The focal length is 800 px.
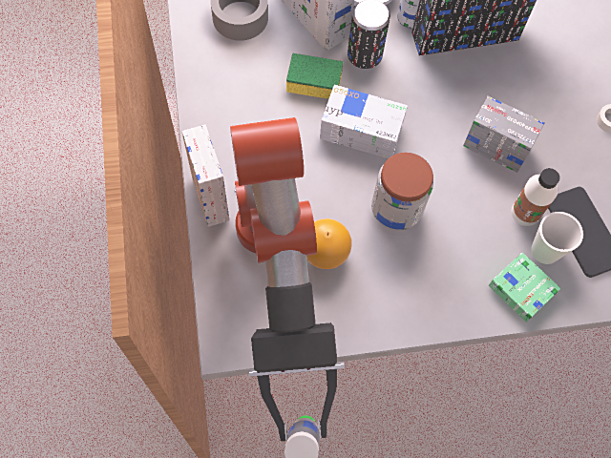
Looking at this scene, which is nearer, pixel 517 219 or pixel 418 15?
pixel 517 219

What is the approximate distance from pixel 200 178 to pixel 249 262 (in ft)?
0.629

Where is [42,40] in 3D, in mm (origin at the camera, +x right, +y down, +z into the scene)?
(-860, -616, 2599)

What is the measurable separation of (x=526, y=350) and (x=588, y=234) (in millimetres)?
954

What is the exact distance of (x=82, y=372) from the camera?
2.169 metres

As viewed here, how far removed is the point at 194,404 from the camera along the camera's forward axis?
5.852 ft

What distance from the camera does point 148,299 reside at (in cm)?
118.8

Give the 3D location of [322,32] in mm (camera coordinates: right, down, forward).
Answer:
(31, -360, 1460)

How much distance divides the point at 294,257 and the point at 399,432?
4.063ft

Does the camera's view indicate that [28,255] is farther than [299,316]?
Yes

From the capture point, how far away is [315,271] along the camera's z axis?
1314mm

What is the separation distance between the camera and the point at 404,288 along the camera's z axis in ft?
4.285

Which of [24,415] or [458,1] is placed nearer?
[458,1]

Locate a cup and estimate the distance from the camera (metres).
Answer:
(557, 236), 1.328 metres

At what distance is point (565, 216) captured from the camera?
127.9cm

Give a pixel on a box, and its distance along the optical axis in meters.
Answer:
(503, 134), 1.328 meters

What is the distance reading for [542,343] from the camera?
7.346 feet

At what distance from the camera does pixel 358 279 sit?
1.310 m

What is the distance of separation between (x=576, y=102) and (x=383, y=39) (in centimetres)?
37.7
